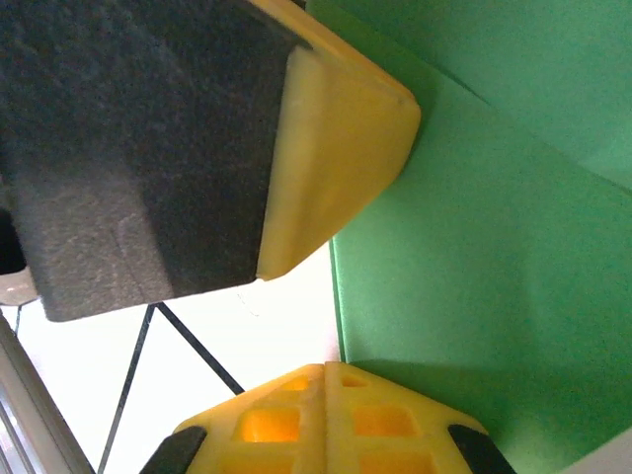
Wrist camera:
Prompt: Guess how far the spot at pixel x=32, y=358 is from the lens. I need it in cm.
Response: The spot at pixel x=32, y=358 lies at roughly 20.5cm from the camera.

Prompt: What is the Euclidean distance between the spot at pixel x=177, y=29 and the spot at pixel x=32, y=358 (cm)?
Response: The Euclidean distance from the spot at pixel x=177, y=29 to the spot at pixel x=32, y=358 measures 23.1cm.

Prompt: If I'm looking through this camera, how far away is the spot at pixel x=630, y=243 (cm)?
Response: As far as I can tell, the spot at pixel x=630, y=243 is 6.1cm from the camera.

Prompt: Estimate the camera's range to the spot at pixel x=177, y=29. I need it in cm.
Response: From the viewpoint of this photo, the spot at pixel x=177, y=29 is 3.9cm away.

